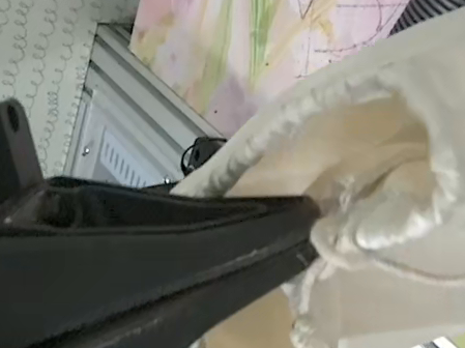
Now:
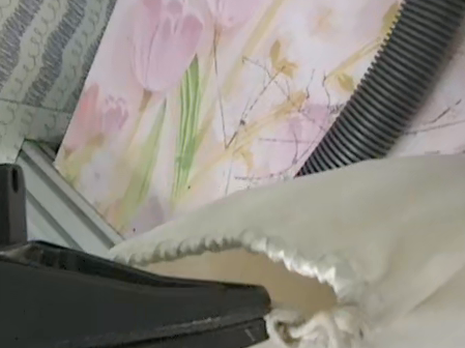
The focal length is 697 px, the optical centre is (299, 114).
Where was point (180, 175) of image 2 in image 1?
[257, 51]
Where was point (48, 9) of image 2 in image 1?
out of view
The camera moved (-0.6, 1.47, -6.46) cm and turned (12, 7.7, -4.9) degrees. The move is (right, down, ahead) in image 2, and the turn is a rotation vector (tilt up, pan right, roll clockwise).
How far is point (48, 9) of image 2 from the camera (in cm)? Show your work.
In image 1: out of view, so can't triangulate
Estimated depth ~ 77.5 cm
